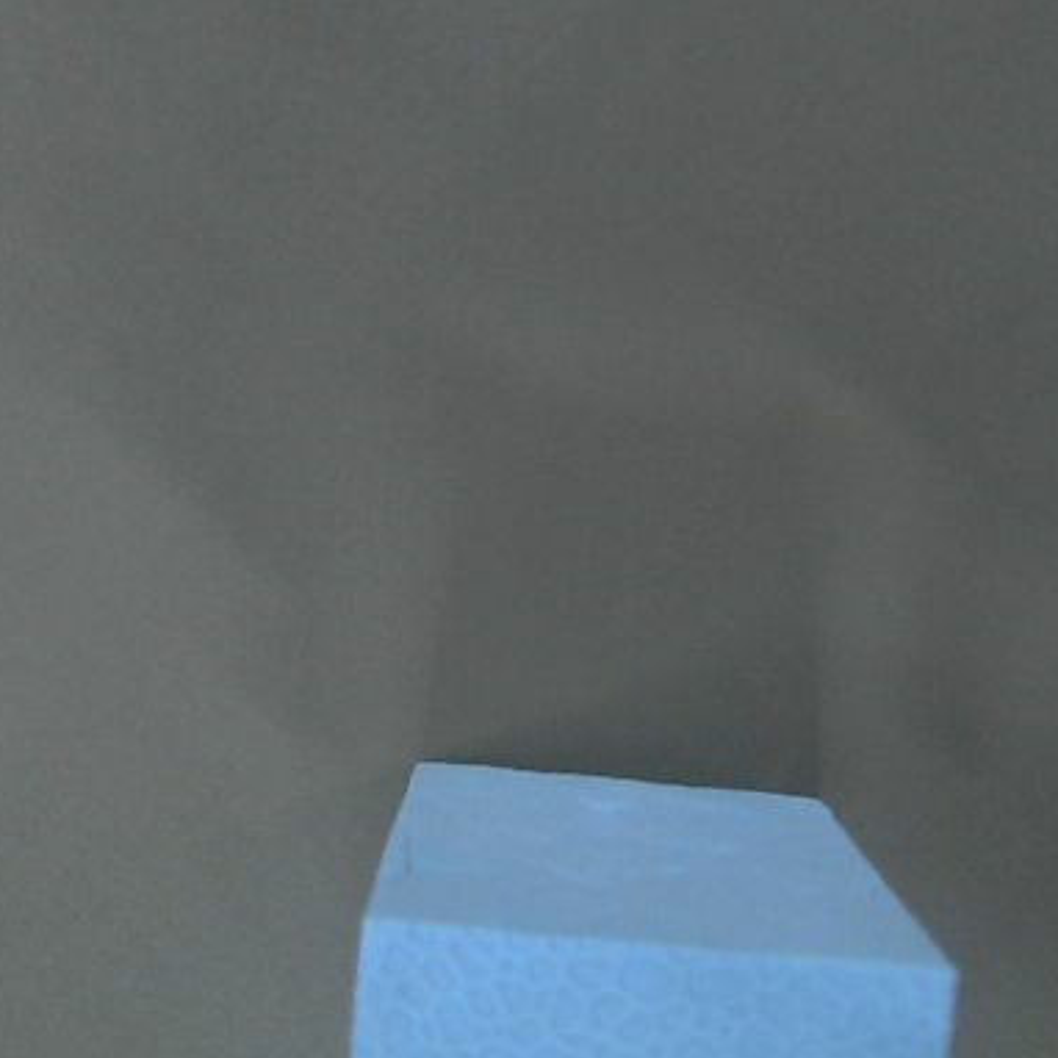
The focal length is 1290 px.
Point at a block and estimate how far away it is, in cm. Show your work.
Pixel: (641, 954)
Edge pixels: (361, 933), (926, 933)
Size in the image = 926 - 361 = 565 px
Real size ~ 5.9 cm
Distance = focal length * real size / size in the image = 1290 * 5.9 / 565 = 13.5 cm
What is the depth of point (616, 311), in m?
0.195
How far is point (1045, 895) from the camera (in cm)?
19.3
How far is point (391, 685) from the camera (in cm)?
19.6
